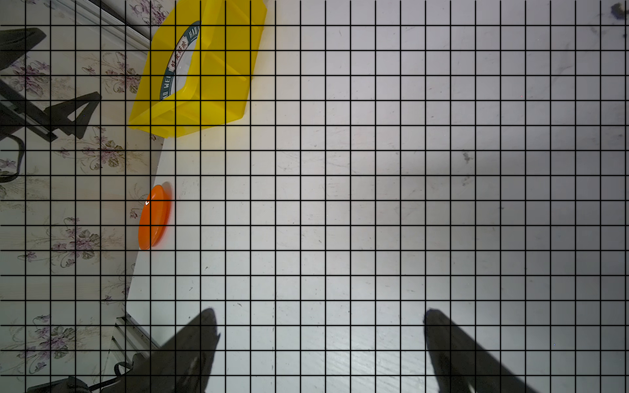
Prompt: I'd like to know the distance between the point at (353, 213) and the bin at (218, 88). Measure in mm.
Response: Around 290 millimetres, point to point.

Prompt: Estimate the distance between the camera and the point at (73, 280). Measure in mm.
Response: 540 millimetres.

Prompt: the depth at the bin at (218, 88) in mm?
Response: Roughly 348 millimetres from the viewpoint.

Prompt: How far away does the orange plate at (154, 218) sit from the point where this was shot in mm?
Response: The camera is 539 millimetres from the orange plate at (154, 218).

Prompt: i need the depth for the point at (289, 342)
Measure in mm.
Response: It's roughly 233 millimetres from the lens.

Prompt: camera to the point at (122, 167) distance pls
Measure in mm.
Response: About 628 millimetres.

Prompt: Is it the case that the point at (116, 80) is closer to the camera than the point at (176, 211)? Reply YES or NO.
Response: NO

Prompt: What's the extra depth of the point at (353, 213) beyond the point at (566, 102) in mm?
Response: Around 77 millimetres, I think.

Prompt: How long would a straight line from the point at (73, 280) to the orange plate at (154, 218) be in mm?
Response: Roughly 246 millimetres.

